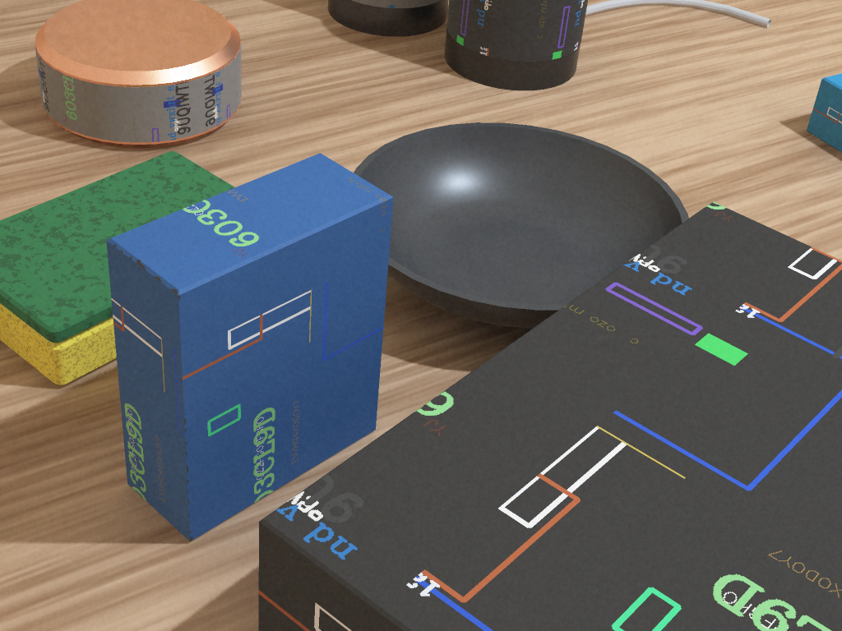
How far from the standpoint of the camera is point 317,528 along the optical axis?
28.4 cm

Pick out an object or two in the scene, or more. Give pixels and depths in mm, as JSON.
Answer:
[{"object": "box", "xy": [249, 338], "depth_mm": 326}]

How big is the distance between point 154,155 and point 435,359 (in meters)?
0.167

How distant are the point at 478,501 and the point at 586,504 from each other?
0.085ft

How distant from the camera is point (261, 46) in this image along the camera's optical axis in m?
0.605

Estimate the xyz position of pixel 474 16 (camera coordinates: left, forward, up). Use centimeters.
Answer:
(-2.4, 57.5, 13.7)

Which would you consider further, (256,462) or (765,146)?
(765,146)

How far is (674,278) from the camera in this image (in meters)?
0.376

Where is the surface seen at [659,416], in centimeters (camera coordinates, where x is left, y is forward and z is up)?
(-6.2, 32.5, -2.6)

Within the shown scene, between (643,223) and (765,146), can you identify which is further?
(765,146)

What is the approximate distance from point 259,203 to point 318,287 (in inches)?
1.08

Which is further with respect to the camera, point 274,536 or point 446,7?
point 446,7

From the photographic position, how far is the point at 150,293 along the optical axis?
308 mm

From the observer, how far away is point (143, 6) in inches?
21.57

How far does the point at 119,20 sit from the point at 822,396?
0.342m

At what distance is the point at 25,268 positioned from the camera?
407 millimetres

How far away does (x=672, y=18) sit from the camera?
0.671m

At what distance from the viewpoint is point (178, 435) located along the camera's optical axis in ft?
1.078
